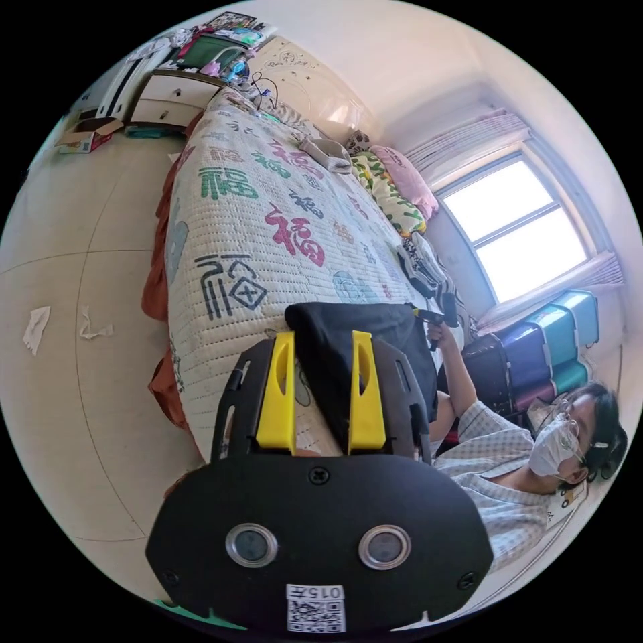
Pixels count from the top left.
The real-world distance between the surface at (330, 386) and the surface at (203, 406) is approximately 11.8 cm.
Between the surface at (203, 406) and the surface at (278, 418), the more distant from the lens is the surface at (203, 406).
In this photo, of the surface at (230, 284) and the surface at (391, 434), the one closer to the camera is the surface at (391, 434).
The image puts the surface at (213, 238) at a depth of 17.2 cm.
From the look of it, the surface at (486, 290) is 140.4 cm from the camera.
The distance from the camera to the surface at (330, 386) comes out to 16.9 cm.
The straight-line distance between the surface at (486, 290) and the surface at (278, 418) is 212.5 cm.
